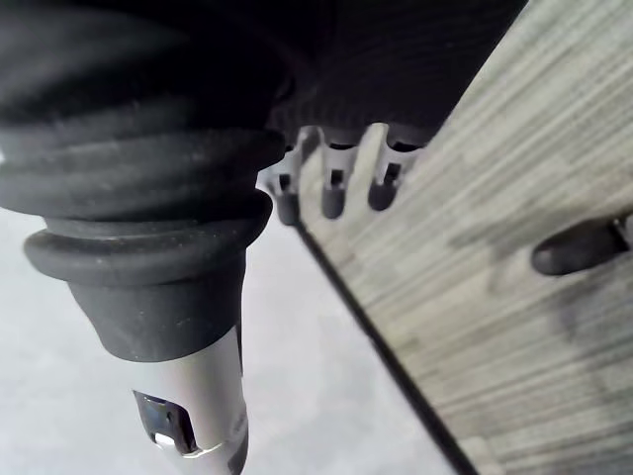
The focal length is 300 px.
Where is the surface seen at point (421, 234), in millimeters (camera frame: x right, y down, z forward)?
(212, -28, 564)

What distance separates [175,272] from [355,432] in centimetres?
49.3

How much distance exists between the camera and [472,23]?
0.060 meters

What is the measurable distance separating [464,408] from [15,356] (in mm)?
670

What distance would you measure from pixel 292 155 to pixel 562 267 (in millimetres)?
486

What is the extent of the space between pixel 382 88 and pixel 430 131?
0.034m

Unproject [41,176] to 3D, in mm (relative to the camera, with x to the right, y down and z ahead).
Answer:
(-40, -11, 43)

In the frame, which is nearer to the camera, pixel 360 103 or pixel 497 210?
pixel 360 103

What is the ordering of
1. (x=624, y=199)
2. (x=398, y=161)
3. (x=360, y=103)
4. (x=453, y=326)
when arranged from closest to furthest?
(x=360, y=103), (x=398, y=161), (x=624, y=199), (x=453, y=326)

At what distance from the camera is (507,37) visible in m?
0.437

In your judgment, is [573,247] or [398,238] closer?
[573,247]

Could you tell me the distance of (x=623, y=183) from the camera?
378mm

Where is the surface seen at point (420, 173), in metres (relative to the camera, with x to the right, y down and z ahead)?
(0.204, -0.139, 0.548)

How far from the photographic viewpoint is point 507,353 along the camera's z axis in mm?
499

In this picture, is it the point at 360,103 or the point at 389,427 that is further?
the point at 389,427

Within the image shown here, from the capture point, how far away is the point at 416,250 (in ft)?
1.889

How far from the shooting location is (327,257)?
709mm

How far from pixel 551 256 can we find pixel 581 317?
9.7cm

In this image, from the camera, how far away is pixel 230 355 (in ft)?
0.233

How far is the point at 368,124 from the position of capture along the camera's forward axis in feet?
0.308

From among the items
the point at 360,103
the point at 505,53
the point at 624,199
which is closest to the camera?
the point at 360,103

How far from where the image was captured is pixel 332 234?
0.699 m

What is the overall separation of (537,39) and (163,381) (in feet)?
1.969
